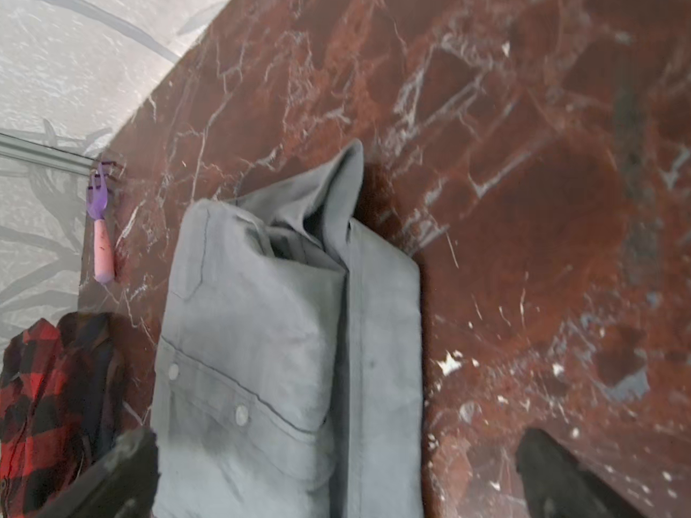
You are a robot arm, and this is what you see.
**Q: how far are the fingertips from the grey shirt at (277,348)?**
5 in.

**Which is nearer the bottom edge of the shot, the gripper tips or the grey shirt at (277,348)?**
The gripper tips.

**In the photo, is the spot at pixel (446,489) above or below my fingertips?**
Below.

